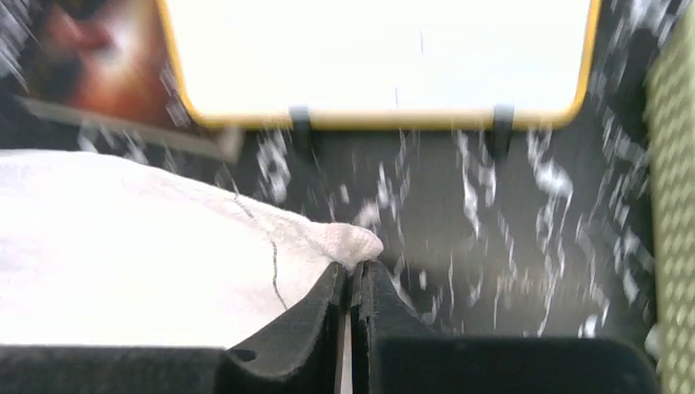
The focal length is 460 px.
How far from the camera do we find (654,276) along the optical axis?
0.302 metres

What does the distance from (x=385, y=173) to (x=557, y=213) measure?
13.2 cm

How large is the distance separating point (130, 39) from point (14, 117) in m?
0.137

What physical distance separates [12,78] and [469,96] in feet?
1.390

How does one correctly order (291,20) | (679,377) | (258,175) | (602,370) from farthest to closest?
1. (258,175)
2. (291,20)
3. (679,377)
4. (602,370)

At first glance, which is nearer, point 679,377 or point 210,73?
point 679,377

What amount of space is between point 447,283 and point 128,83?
1.035 feet

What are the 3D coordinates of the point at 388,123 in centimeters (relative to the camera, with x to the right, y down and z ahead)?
(3.3, -5.8, 36.5)

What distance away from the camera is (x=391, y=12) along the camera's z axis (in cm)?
30.7

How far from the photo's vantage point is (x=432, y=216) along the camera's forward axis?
0.344 meters

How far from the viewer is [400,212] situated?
35.0 centimetres

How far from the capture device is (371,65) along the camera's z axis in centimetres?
32.4

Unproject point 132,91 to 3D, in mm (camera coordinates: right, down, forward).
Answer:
(-183, -90, 405)

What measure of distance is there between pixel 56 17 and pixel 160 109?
6.13 inches

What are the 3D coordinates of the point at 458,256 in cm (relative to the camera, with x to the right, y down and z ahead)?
(8.3, 4.4, 33.4)

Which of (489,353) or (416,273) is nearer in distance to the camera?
(489,353)

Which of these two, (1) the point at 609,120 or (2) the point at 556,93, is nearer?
(2) the point at 556,93

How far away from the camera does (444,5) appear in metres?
0.299

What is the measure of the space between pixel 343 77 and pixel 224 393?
30.9cm

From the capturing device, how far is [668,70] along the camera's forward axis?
28.8 centimetres

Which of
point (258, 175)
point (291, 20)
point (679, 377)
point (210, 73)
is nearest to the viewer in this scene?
point (679, 377)

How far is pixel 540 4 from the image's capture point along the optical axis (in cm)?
28.6

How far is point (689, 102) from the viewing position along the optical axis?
0.842 ft
